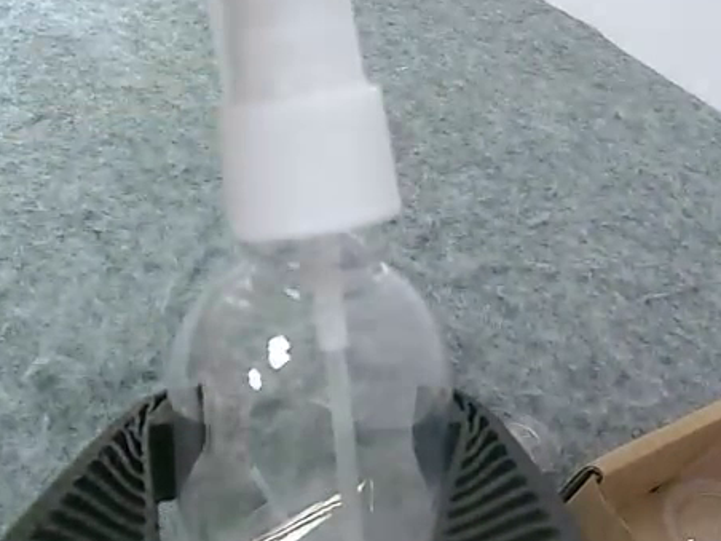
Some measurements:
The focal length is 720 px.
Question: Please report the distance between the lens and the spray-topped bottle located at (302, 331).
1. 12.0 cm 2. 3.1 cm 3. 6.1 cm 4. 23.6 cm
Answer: 1

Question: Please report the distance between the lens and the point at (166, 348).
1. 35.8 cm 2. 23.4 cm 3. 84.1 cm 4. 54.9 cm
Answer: 2

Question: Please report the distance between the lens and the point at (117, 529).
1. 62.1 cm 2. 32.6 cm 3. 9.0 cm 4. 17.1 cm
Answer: 3

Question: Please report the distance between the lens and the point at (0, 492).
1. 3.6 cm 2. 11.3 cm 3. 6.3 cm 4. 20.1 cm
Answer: 4

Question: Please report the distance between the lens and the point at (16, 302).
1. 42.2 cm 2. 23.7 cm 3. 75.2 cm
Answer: 2

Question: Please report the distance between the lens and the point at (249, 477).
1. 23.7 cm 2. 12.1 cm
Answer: 2

